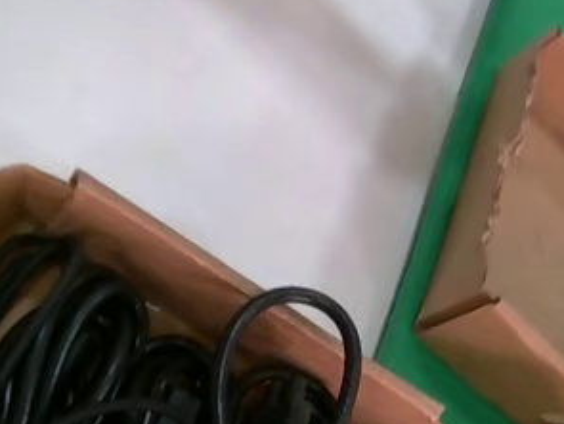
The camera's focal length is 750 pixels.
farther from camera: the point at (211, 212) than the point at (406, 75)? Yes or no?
No
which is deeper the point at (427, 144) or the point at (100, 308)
point at (427, 144)
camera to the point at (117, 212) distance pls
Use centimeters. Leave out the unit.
26.8
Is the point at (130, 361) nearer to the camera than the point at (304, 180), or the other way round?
point at (130, 361)
